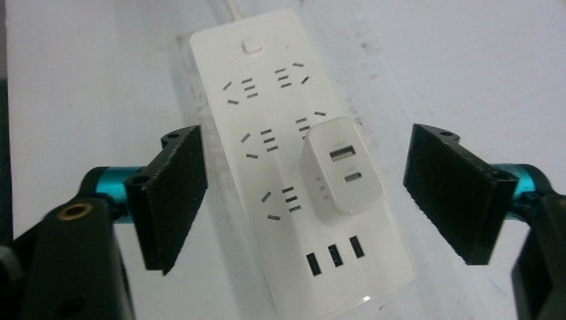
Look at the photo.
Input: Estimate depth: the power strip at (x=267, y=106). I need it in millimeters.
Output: 201 mm.
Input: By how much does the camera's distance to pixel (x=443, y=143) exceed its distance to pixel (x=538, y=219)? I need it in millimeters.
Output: 21 mm.
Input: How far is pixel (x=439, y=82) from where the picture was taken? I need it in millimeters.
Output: 245 mm.
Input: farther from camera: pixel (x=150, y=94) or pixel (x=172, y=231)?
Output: Pixel (x=150, y=94).
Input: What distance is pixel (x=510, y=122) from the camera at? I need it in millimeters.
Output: 235 mm.
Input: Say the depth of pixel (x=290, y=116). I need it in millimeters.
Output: 199 mm.
